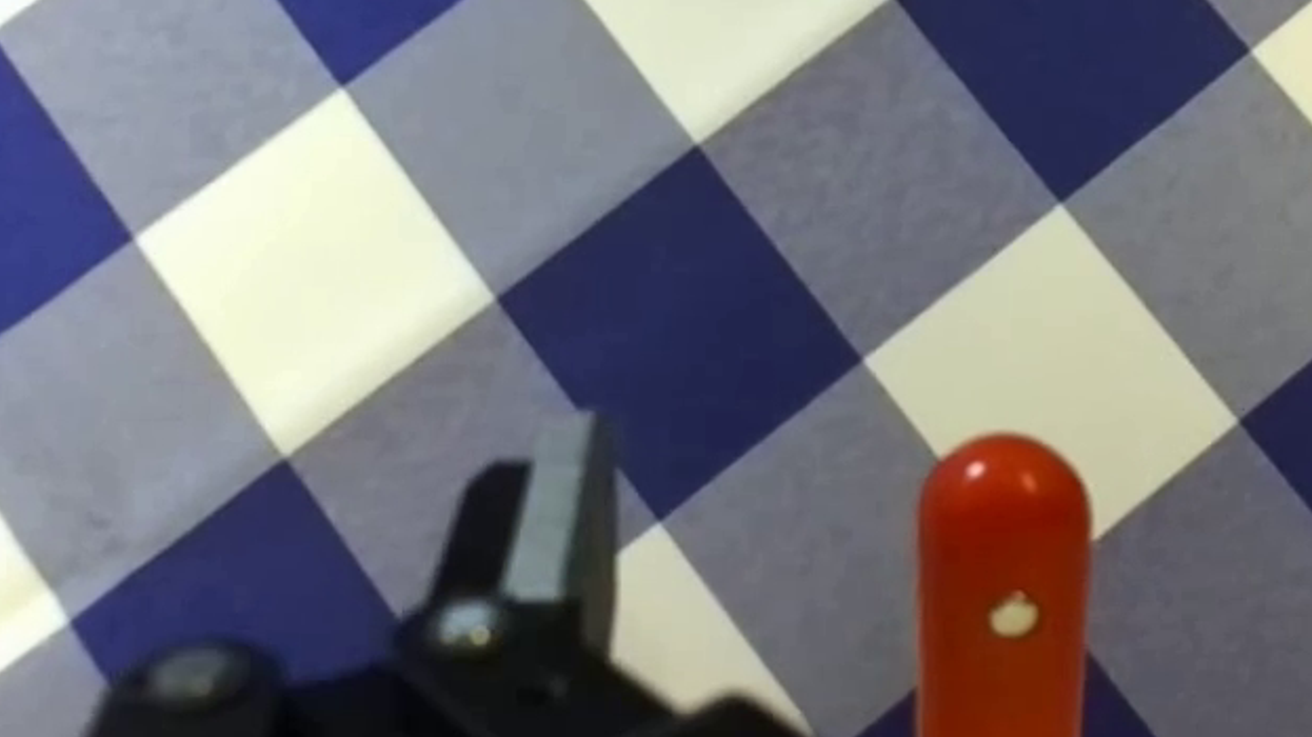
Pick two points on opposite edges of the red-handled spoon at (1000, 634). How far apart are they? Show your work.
Physical span ≈ 1.7 cm
Edges: (917, 634), (1086, 635)
Apparent span = sqrt((1086 - 917)^2 + (635 - 634)^2) = 169 px
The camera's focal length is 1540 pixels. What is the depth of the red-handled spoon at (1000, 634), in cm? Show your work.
Distance = focal length * physical span / apparent span = 1540 * 1.7 / 169 = 15.5 cm
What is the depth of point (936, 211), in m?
0.247
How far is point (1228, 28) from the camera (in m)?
0.252
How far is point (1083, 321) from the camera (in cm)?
24.4
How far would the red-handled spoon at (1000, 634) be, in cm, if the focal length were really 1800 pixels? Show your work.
Distance = focal length * physical span / apparent span = 1800 * 1.7 / 169 = 18.1 cm
